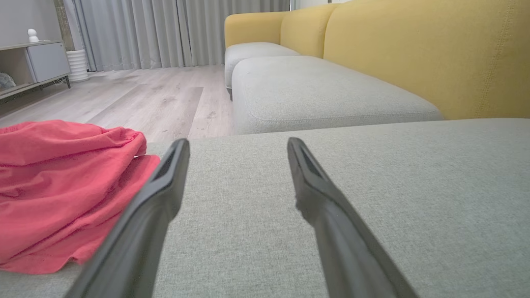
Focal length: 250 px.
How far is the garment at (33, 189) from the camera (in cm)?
23.0
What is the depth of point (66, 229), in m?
0.221
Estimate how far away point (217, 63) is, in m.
3.669
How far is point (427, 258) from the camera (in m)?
0.203
